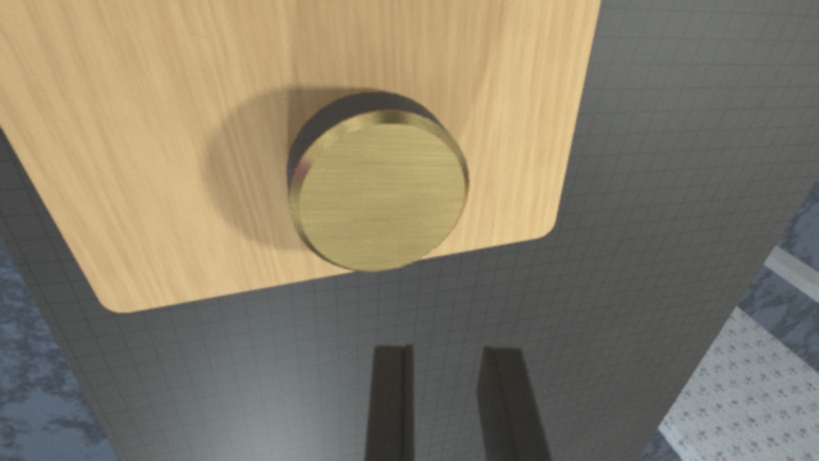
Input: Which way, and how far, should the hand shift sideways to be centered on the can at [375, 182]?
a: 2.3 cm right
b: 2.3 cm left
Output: b: 2.3 cm left
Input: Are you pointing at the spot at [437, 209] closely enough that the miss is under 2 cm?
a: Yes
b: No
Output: b: No
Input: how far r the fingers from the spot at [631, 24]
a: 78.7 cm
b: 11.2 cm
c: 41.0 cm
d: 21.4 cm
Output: d: 21.4 cm
